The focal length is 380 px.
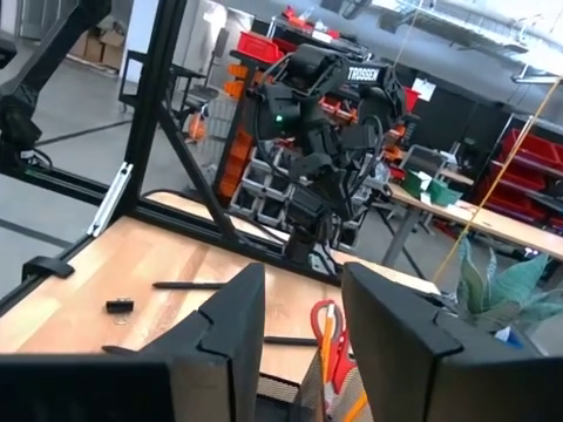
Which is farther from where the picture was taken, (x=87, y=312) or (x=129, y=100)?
(x=129, y=100)

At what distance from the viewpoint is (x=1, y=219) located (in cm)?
201.5

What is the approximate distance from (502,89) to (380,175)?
367.3cm

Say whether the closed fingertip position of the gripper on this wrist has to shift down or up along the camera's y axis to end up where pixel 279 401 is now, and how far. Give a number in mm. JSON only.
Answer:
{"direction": "down", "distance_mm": 208}

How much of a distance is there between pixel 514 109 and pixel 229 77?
3.863 metres

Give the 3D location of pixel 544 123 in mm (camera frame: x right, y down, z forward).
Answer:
(3352, -1116, 4949)

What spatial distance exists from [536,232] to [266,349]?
117.31 inches

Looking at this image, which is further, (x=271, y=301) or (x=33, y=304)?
(x=271, y=301)

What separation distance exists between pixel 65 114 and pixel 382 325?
4.679m

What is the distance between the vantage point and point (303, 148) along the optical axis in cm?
57.9

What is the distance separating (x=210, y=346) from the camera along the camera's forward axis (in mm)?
60

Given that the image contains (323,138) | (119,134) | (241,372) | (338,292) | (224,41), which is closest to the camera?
(241,372)

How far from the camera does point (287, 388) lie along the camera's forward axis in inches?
17.45

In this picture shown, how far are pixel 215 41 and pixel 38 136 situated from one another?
4547 mm

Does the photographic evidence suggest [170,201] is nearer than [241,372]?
No

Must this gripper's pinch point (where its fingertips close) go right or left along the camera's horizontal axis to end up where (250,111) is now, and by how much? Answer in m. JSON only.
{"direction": "left", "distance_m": 0.052}

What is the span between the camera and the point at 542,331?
3.210 m

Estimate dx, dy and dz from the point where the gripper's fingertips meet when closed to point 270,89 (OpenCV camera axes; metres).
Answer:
(-0.022, -0.187, 0.414)

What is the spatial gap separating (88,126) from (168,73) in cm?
376.1

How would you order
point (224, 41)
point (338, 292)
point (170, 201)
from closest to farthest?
point (338, 292) < point (170, 201) < point (224, 41)

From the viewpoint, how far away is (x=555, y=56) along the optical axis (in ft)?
15.524

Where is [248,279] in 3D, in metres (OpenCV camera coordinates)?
(-0.008, 0.016, 0.090)

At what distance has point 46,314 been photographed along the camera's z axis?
1.466ft

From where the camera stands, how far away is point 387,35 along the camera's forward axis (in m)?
4.953

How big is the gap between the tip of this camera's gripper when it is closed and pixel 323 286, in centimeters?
67.7

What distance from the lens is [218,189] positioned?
279.1cm

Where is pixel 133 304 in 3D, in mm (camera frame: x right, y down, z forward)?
(-202, 126, 502)
